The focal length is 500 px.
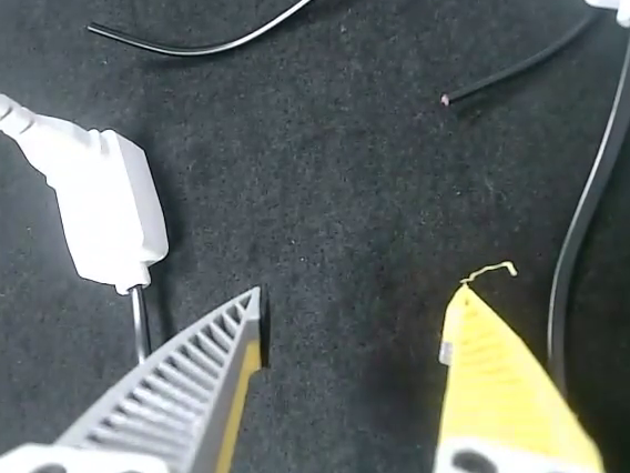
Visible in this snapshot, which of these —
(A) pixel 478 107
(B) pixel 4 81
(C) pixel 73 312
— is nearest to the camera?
(A) pixel 478 107

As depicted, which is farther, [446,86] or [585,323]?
[446,86]

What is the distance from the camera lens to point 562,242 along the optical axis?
139 millimetres

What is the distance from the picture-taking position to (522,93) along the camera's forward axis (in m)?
0.151

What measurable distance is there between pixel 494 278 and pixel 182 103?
0.413 ft

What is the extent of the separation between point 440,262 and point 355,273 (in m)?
0.025

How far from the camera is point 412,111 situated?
0.525 feet

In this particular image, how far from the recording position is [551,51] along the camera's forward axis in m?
0.150

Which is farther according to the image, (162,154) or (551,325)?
(162,154)

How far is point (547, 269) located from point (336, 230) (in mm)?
60

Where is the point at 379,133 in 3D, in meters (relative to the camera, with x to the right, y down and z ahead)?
(0.021, -0.033, 0.162)

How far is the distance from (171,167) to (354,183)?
0.230ft

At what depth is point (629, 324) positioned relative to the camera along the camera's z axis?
5.16 inches

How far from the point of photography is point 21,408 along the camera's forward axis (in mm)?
182

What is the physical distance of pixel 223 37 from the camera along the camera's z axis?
0.189 meters

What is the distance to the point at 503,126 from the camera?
151 mm

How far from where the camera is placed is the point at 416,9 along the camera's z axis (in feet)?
0.549

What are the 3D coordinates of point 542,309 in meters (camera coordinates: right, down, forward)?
(0.060, 0.019, 0.137)

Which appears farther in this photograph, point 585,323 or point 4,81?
point 4,81

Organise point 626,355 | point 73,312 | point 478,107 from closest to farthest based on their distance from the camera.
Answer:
1. point 626,355
2. point 478,107
3. point 73,312

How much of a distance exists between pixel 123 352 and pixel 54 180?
6.3 cm

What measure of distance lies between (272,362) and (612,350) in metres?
0.092

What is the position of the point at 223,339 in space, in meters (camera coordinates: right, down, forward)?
(-0.020, 0.022, 0.108)
